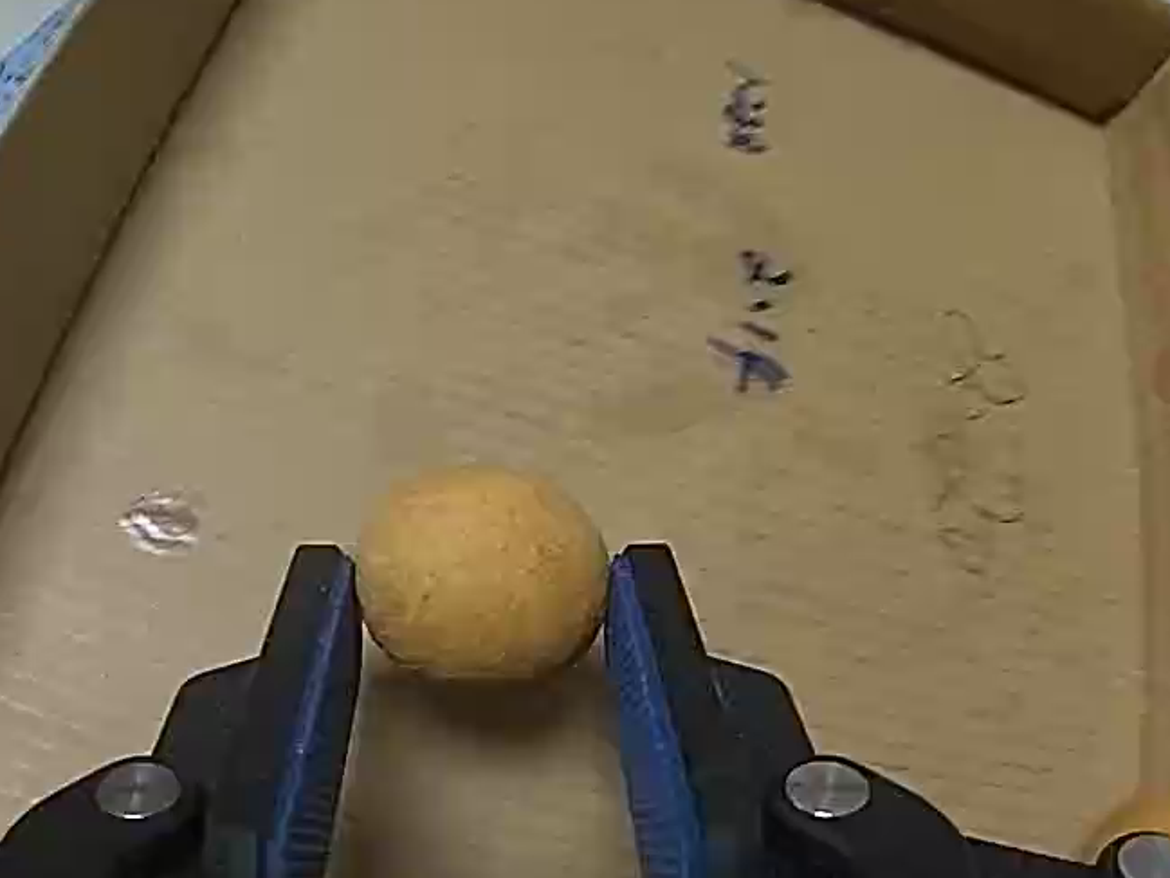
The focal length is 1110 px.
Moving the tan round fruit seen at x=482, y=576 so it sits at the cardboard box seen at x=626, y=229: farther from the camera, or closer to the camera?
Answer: Farther
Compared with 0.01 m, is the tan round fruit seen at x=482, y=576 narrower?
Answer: No
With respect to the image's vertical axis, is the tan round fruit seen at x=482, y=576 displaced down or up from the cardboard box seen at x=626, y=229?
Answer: Down
